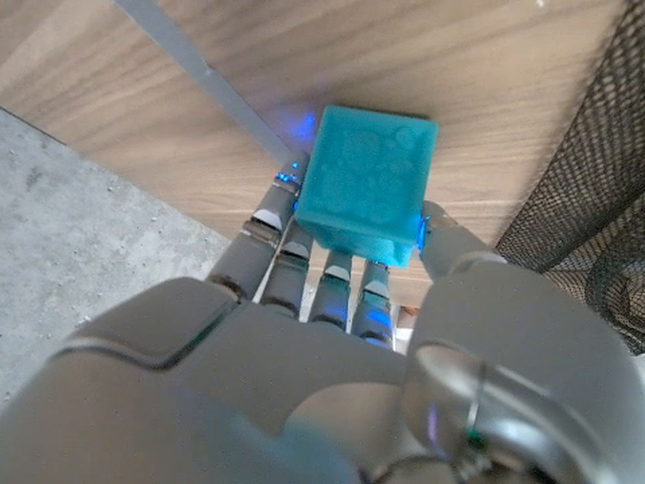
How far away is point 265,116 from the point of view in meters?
0.175

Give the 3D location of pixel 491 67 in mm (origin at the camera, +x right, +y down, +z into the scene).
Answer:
(64, -61, 112)

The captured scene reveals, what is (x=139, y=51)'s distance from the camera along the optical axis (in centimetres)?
16.1

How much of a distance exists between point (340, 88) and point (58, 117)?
0.236 meters

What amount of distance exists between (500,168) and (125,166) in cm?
31.7

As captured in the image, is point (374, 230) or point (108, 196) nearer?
point (374, 230)

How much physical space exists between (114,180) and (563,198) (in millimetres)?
390

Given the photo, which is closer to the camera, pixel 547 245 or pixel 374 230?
pixel 374 230

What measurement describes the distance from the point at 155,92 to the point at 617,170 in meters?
0.247

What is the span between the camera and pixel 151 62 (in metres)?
0.165

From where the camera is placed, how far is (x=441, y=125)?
14.3 cm

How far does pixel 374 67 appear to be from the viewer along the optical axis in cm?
12.7

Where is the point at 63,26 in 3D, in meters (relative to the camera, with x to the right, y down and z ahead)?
(-0.127, -0.098, 0.161)

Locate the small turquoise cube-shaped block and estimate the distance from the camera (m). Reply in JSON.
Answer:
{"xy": [364, 182], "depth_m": 0.122}

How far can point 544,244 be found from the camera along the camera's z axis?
201 mm

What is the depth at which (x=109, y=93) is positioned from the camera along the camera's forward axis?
201mm

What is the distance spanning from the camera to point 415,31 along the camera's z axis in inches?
4.30

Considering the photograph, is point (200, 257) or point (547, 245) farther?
point (200, 257)

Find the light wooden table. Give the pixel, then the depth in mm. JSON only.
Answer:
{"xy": [472, 81], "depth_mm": 119}
